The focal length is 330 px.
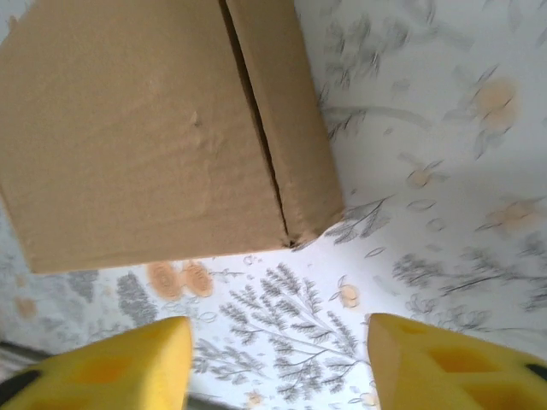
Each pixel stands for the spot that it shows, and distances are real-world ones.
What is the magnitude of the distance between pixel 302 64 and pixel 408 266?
0.111m

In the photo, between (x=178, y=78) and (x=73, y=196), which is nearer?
(x=178, y=78)

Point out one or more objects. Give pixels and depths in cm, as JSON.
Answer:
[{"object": "paper box", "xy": [137, 128], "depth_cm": 16.4}]

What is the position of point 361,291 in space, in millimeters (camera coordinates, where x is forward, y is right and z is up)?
(181, 47, -47)

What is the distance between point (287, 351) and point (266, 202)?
0.133 metres

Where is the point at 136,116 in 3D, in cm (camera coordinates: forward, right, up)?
(16.2, -6.8, 4.3)

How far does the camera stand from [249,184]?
0.137 m

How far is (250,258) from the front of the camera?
21.8cm

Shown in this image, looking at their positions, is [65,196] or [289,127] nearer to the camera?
[289,127]

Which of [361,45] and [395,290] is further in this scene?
[395,290]

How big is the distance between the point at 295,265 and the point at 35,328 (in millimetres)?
473

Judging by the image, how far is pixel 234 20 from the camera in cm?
12.2

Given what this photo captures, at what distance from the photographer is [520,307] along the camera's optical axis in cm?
14.2

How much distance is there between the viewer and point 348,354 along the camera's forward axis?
19.7 cm

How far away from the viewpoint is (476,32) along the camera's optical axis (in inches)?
4.98

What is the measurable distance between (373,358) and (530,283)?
0.093 metres

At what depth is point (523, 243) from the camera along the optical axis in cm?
13.6

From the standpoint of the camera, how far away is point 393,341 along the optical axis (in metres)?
0.073
